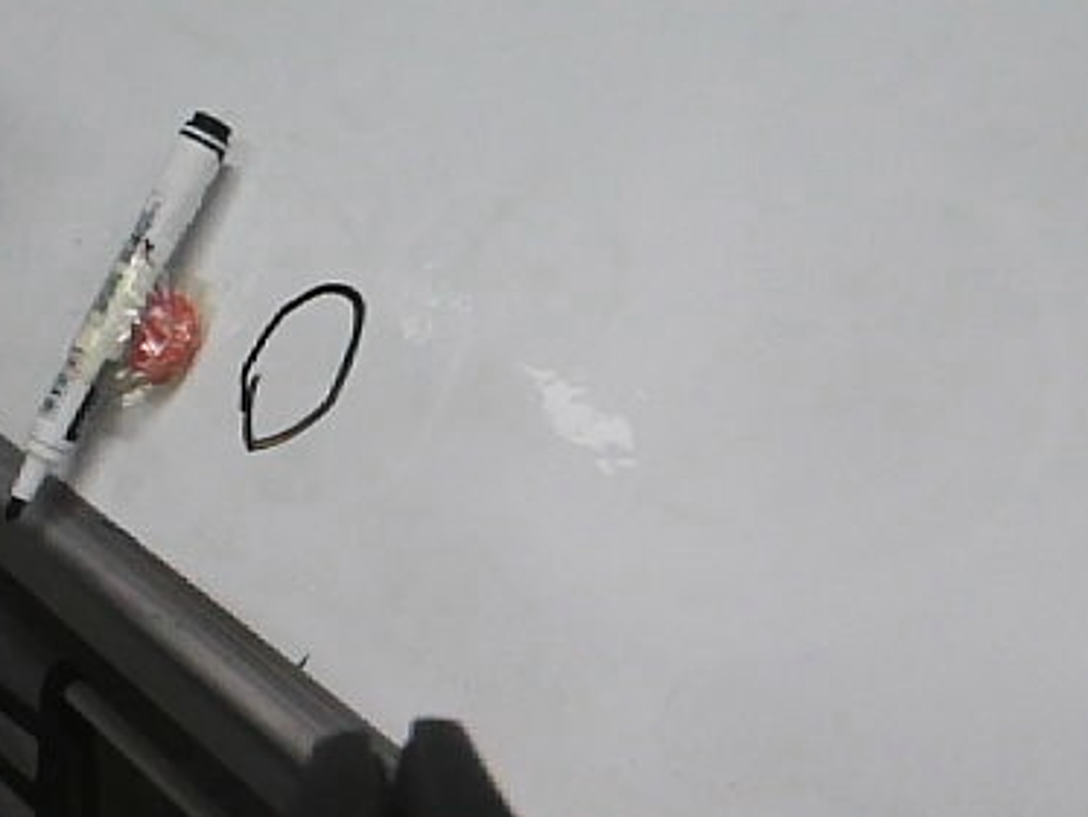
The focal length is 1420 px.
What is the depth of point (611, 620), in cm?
34.4
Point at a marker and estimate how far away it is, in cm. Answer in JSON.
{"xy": [199, 150], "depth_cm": 43.3}
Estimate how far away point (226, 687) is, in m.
0.397
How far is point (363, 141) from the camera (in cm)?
42.5
